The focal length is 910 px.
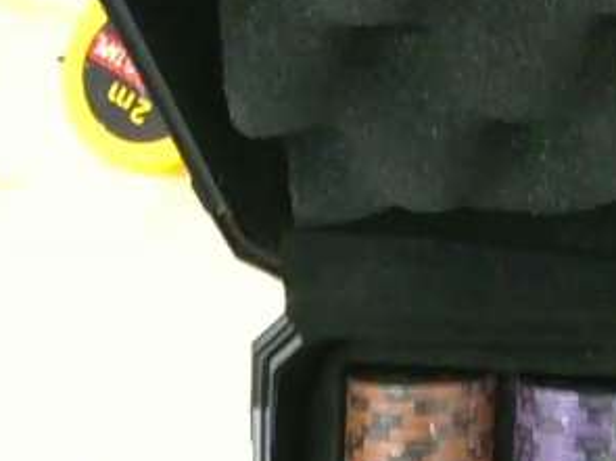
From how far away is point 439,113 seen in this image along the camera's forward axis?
0.194 metres

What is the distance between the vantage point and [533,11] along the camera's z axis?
168 mm

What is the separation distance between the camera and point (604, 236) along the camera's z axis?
199mm

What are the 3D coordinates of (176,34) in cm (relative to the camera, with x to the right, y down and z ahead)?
(-2.4, -3.7, 18.4)

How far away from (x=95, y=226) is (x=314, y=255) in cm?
11.8

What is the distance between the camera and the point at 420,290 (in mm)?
206

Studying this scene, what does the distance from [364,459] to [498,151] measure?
0.086 metres

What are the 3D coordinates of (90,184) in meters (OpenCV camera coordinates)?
(-0.068, -0.014, 0.313)

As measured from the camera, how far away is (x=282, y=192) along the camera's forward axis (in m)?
0.220

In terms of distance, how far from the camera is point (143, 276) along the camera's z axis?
0.305m

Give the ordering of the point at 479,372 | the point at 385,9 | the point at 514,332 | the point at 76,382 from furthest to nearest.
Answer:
the point at 76,382 > the point at 479,372 > the point at 514,332 > the point at 385,9

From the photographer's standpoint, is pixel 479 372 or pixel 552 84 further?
pixel 479 372

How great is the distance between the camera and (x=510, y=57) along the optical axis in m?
0.175

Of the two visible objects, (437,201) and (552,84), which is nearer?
(552,84)

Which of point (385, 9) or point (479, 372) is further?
point (479, 372)

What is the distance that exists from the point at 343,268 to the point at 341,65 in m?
0.048

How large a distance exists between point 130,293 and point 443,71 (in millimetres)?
155

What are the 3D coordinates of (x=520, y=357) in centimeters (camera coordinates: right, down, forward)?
(5.2, 3.1, 21.6)

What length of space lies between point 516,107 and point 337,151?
0.048m

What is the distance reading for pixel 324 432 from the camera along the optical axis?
0.240 meters

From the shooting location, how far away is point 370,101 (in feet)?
0.648

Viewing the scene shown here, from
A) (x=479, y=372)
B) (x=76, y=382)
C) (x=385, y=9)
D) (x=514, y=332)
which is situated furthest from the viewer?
(x=76, y=382)
